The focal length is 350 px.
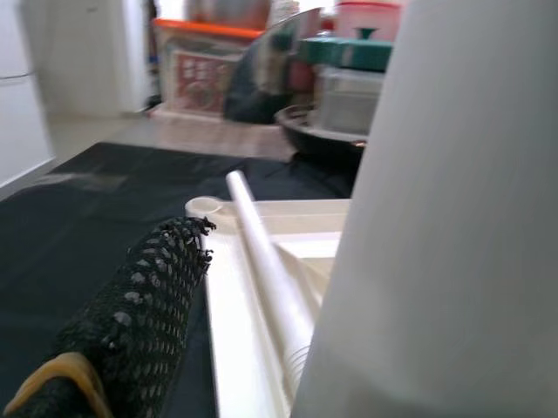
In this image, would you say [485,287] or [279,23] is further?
[279,23]

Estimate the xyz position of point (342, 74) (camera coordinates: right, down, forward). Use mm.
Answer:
(119, -278, 731)

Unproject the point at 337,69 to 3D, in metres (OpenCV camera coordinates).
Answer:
(0.112, -0.296, 0.748)

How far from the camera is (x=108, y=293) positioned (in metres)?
0.07

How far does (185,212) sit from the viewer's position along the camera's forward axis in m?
0.57

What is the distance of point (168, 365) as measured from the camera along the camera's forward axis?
2.49 inches

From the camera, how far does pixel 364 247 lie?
63 mm

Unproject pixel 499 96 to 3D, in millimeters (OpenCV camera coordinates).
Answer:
(40, -21, 66)

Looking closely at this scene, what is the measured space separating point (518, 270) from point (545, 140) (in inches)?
0.90

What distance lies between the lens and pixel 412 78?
0.08 metres

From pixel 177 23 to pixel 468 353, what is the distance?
116.7 centimetres

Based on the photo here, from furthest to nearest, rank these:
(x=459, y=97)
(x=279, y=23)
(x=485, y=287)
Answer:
1. (x=279, y=23)
2. (x=459, y=97)
3. (x=485, y=287)

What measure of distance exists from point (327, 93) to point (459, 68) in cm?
71.2

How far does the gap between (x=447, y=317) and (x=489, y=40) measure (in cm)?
5.2

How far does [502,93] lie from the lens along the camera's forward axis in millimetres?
66

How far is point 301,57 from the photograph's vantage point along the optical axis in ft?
2.76

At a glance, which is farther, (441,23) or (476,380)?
(441,23)

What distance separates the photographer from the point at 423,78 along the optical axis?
0.247 feet

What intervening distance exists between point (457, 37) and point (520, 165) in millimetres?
37

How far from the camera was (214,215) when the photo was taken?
0.52 m

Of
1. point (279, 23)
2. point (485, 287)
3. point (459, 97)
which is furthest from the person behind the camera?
point (279, 23)
